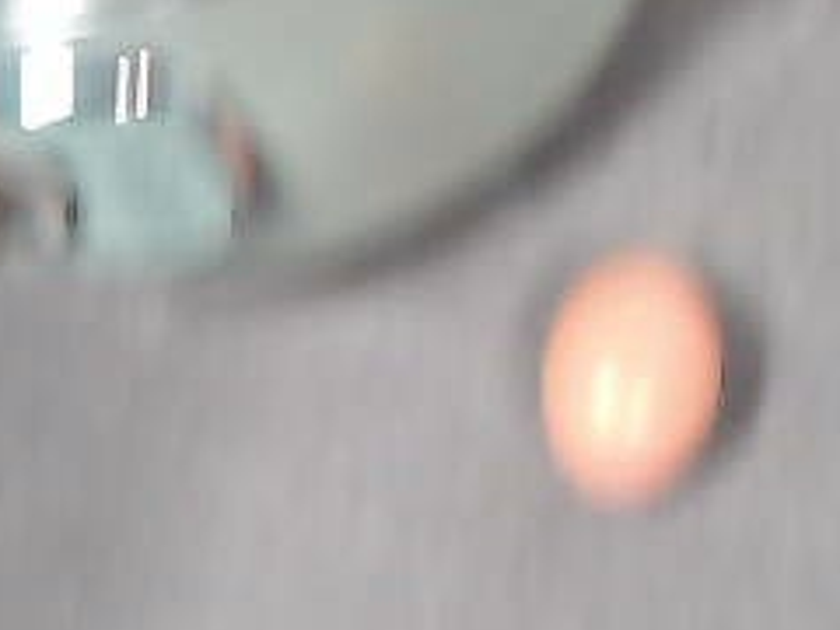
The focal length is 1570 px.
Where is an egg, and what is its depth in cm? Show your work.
Pixel: (635, 348)
Endpoints: (633, 250), (633, 505)
Apparent span = 505 - 250 = 255 px
Real span ≈ 6.4 cm
Depth = focal length * real span / apparent span = 1570 * 6.4 / 255 = 39.4 cm
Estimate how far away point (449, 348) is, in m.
0.429
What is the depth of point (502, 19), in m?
0.373
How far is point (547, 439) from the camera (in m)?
0.411
